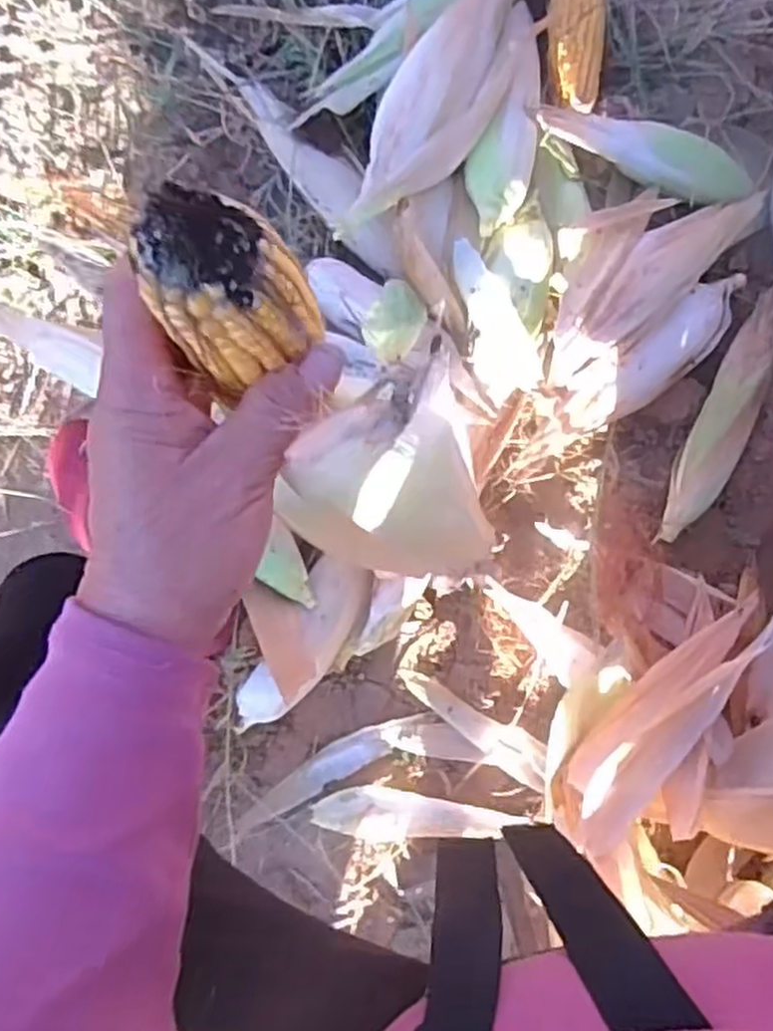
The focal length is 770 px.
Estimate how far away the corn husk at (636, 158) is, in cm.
70.2
